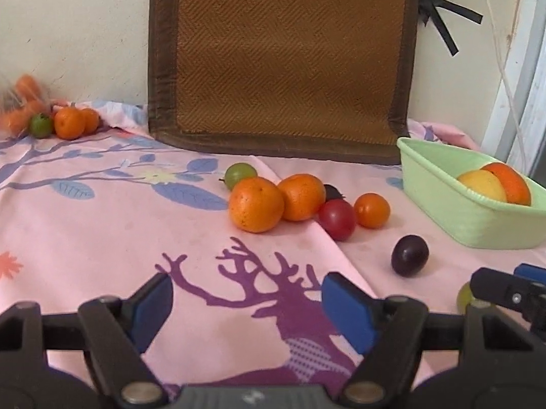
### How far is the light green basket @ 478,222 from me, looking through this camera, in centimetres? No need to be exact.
28

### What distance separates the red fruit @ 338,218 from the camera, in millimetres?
263

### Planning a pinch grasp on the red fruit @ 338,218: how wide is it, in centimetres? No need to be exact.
3

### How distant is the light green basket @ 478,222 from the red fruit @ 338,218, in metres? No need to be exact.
0.13

